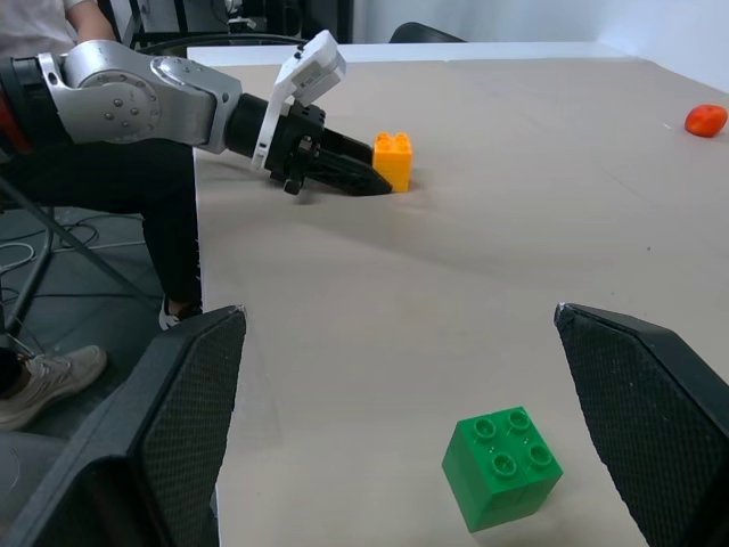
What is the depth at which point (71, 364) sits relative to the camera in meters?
1.084

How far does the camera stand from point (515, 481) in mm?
166

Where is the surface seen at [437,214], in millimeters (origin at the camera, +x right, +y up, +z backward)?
(61, 45, -362)

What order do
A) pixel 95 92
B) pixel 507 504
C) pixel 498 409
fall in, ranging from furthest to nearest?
pixel 95 92, pixel 498 409, pixel 507 504

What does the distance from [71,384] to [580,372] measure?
125.2 cm

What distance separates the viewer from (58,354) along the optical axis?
1.177 metres

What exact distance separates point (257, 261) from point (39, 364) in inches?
39.69

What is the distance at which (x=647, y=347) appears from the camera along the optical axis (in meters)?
0.072

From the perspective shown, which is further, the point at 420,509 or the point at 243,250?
the point at 243,250

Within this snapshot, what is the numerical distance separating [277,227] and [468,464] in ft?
0.728

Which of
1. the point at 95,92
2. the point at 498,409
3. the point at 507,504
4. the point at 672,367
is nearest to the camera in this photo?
the point at 672,367

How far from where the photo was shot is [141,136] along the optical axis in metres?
0.327

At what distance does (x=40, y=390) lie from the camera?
3.314 ft

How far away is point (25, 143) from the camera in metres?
0.301

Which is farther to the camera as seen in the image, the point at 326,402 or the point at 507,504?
the point at 326,402

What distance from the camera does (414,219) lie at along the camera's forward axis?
1.167ft

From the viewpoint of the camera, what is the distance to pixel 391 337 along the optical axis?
0.258m

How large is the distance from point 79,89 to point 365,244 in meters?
0.213

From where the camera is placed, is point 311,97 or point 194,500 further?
point 311,97

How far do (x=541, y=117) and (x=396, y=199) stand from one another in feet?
0.911

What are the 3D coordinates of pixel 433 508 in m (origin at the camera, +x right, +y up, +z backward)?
(0.030, -0.098, -0.186)

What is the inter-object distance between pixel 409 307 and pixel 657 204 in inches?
10.57

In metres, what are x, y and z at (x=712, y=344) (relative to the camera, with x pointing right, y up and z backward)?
(0.208, -0.044, -0.267)
